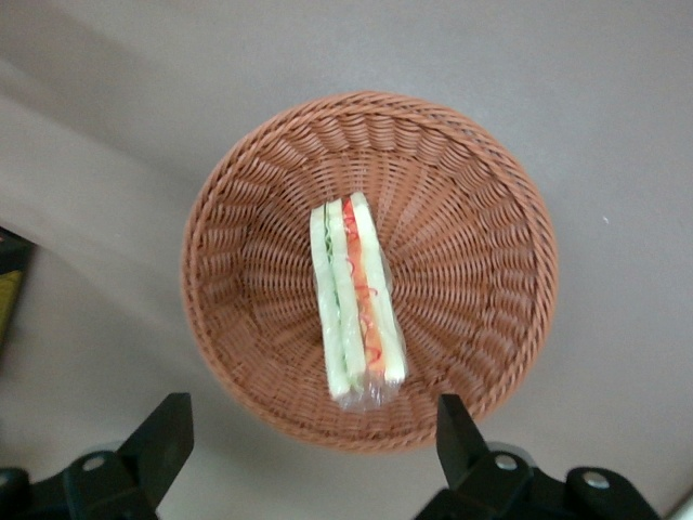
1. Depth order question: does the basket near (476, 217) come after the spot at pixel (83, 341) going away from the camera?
No.
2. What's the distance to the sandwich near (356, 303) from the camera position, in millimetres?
287 mm.
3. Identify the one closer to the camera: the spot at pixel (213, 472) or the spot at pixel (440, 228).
The spot at pixel (440, 228).
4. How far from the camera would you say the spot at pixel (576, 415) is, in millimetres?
405 mm.
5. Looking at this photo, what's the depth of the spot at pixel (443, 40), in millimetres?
330 mm.
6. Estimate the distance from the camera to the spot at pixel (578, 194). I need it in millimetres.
353 mm.
